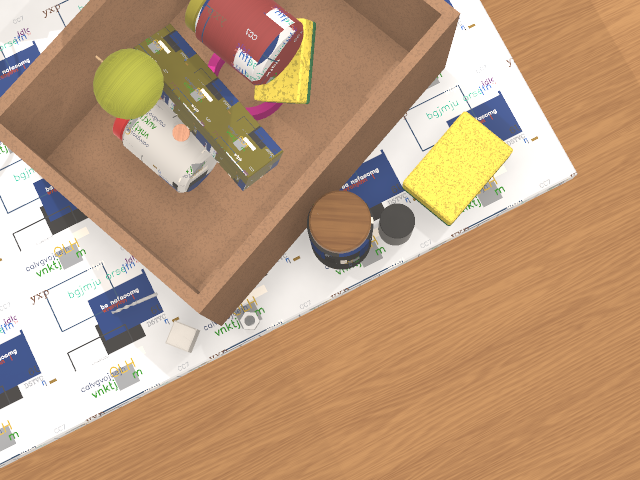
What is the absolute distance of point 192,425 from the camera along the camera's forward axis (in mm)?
1871

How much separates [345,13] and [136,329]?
44.6 cm

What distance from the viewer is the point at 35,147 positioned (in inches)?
44.31

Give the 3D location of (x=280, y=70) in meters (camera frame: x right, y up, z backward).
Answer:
(-0.043, 0.185, -1.089)

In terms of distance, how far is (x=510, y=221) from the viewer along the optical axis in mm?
1913

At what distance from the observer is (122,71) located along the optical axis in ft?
3.28

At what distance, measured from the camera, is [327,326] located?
1.89 meters

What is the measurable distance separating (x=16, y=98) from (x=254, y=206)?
29.3 centimetres

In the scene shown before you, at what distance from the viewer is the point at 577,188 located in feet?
6.29

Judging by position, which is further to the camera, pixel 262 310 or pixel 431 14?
pixel 262 310

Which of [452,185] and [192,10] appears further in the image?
[452,185]

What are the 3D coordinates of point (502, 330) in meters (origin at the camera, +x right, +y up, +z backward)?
(0.344, -0.171, -1.881)

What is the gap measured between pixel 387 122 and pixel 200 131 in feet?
0.68

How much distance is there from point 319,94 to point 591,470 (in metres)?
1.02

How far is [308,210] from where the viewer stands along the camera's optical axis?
3.540 feet

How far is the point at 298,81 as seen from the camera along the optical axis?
3.604ft

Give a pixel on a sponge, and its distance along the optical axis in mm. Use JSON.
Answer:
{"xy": [457, 168], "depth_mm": 1129}
